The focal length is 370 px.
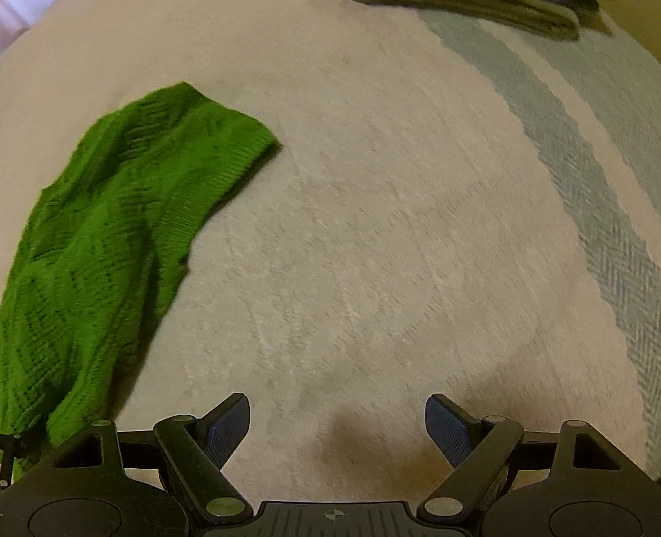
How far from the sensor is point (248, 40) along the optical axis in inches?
16.41

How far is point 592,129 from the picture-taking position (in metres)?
0.301

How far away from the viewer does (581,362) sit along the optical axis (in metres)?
0.238

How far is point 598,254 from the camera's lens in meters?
0.262

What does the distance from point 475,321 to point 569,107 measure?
264mm

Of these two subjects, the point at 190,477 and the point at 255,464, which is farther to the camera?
the point at 255,464

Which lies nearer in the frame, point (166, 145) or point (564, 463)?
point (564, 463)

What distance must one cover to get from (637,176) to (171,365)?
0.485 meters

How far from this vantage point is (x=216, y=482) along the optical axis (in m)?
0.063

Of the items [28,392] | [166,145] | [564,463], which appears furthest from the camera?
[166,145]

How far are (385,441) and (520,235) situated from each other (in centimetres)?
19.9

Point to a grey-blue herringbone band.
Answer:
(623, 244)

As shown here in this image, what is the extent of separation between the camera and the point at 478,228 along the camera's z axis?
0.954 feet

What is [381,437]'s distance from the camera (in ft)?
0.839

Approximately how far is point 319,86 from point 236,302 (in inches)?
9.60

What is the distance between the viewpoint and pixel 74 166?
365 mm

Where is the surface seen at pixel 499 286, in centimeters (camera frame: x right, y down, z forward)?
(13.3, 1.2, 27.3)

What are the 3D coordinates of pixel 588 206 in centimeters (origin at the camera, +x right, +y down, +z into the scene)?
(23.2, -6.4, 27.8)
